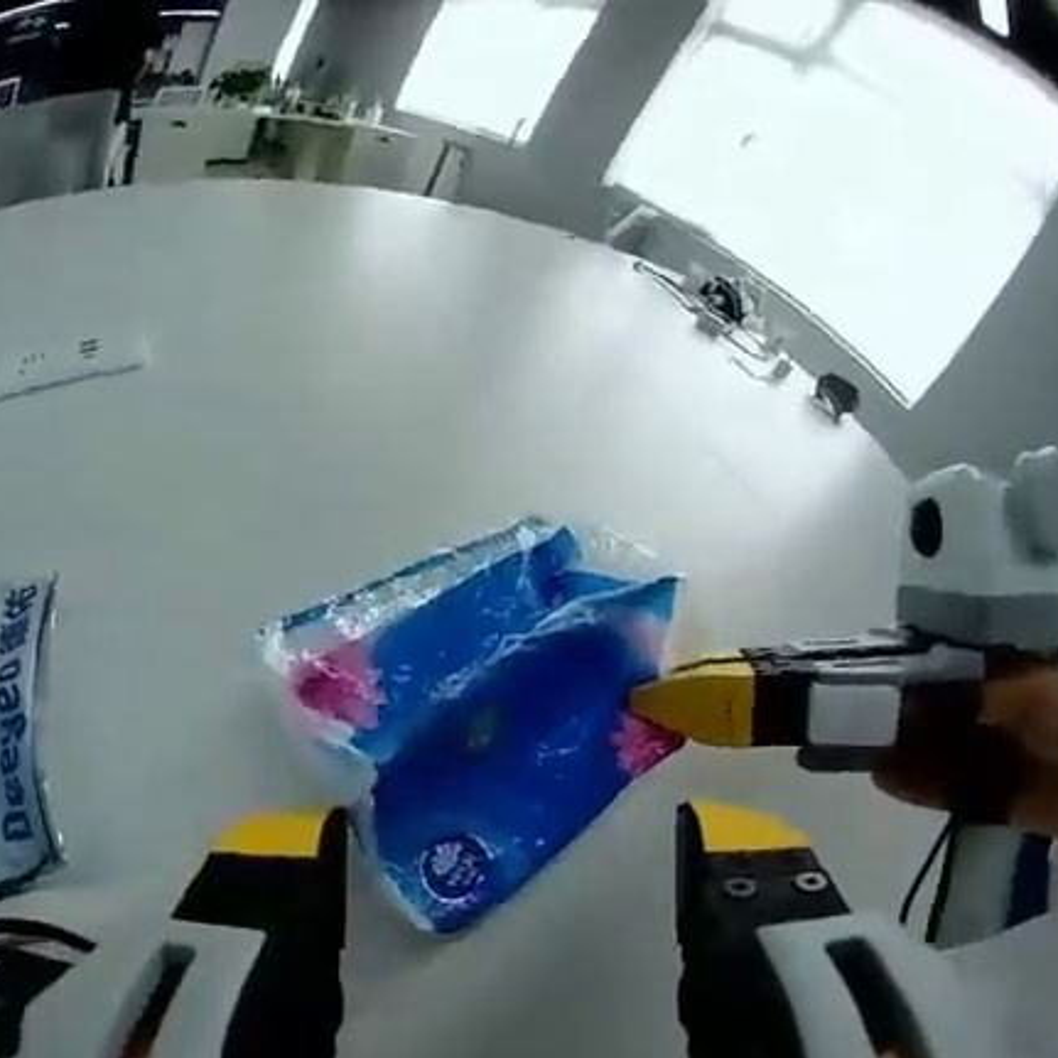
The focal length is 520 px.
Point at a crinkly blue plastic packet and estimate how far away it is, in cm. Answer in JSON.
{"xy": [460, 686], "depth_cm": 14.6}
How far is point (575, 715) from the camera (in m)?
0.168
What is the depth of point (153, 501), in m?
0.185
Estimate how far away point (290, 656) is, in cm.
13.3
